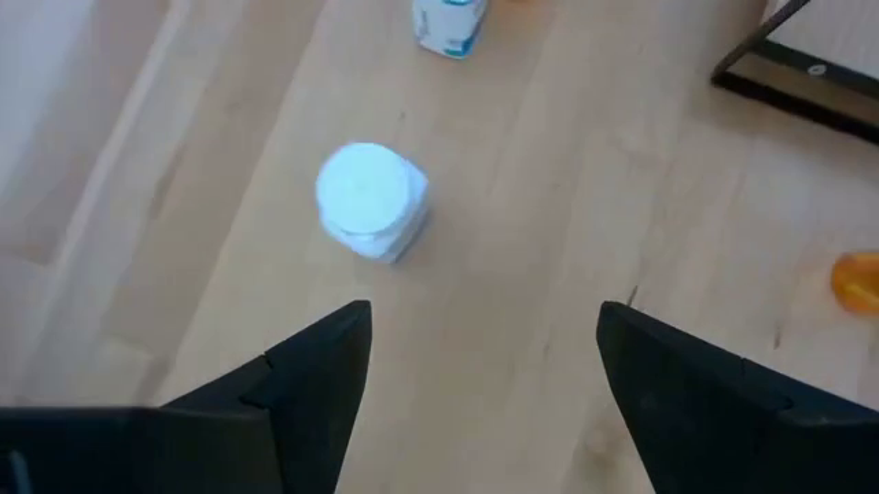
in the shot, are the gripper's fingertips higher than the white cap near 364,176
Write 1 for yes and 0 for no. 0
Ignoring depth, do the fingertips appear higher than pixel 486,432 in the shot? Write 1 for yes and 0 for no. 1
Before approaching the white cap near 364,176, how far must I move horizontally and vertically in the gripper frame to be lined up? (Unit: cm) left by 4.3 centimetres / up by 2.2 centimetres
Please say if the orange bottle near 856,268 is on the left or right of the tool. right
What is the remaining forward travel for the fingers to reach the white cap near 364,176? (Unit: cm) 8.8 centimetres
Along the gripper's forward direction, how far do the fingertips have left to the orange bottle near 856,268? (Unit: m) 0.137 metres
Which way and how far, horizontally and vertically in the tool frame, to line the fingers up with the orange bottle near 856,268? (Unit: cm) right by 22.5 centimetres / down by 3.9 centimetres
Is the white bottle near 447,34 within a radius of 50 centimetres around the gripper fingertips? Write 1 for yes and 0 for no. 1
